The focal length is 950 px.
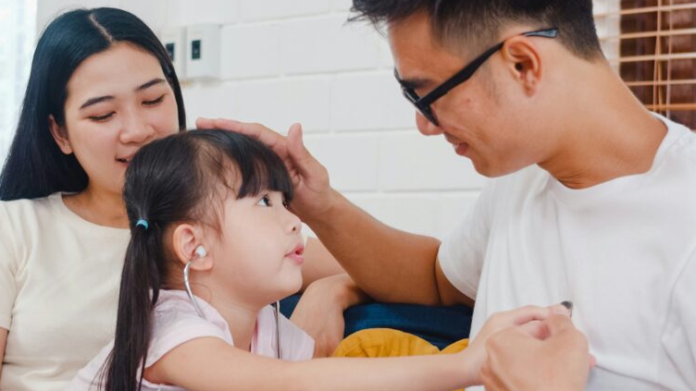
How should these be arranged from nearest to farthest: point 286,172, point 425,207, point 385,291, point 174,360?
1. point 174,360
2. point 286,172
3. point 385,291
4. point 425,207

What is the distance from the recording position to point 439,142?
96.7 inches

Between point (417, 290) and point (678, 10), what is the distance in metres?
1.17

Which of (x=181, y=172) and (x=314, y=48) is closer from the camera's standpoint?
(x=181, y=172)

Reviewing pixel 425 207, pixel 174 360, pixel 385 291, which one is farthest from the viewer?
pixel 425 207

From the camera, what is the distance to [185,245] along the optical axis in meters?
1.45

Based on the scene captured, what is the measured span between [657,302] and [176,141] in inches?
30.0

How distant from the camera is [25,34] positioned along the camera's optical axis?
359cm

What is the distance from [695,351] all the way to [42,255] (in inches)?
44.2

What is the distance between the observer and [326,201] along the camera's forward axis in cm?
172

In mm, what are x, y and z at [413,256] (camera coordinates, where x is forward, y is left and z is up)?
(1823, -124, -116)

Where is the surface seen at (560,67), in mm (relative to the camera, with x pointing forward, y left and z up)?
(1329, -292, 177)

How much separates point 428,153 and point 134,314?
1244 millimetres

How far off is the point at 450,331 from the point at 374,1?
726mm

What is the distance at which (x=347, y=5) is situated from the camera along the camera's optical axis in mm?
2597

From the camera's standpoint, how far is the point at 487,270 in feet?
5.09

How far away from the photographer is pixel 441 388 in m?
1.21

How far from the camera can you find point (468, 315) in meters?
1.83

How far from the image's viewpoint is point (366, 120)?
255cm

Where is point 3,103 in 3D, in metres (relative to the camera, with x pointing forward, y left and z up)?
(3.61, 1.32, 0.35)

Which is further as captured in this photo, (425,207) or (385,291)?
(425,207)

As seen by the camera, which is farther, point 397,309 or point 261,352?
point 397,309

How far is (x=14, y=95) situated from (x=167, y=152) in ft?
7.64
